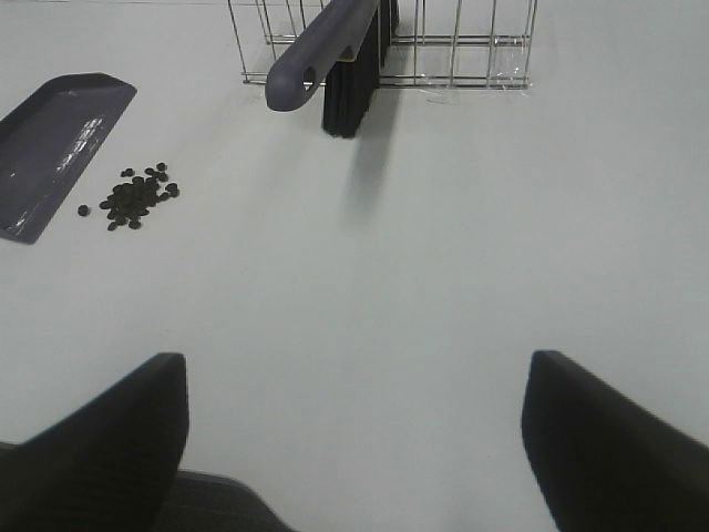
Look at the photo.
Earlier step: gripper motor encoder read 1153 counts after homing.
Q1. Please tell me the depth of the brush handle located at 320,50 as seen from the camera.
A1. about 37.6 centimeters

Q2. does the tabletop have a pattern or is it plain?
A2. It's plain, a pale surface with no printed pattern.

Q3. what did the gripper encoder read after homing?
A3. It read 1153 counts.

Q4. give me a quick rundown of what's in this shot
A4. A pale tabletop holds a dark dustpan-like tray, a small pile of dark round bits and a brush leaning on a metal wire rack, with dark gripper fingers in the foreground.

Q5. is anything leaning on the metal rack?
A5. Yes, a brush is.

